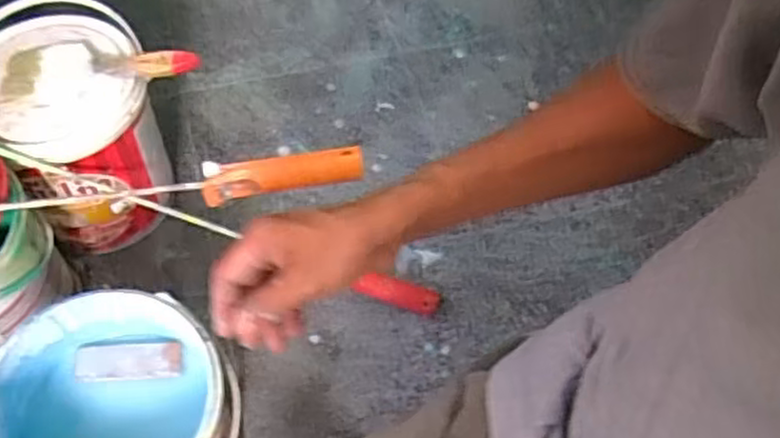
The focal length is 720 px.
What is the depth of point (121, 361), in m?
0.644
